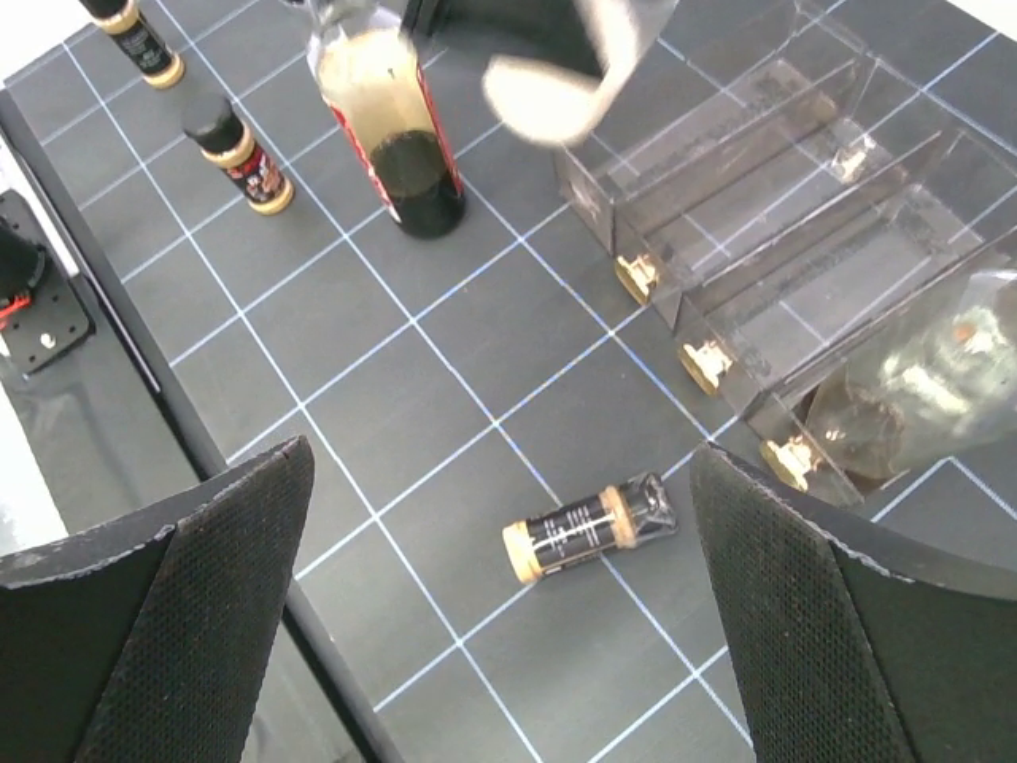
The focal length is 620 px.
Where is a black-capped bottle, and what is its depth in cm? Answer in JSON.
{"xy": [213, 126], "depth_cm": 44.9}
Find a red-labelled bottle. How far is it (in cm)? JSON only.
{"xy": [366, 64], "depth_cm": 35.7}
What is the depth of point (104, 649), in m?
0.073
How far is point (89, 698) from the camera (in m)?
0.071
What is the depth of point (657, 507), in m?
0.379
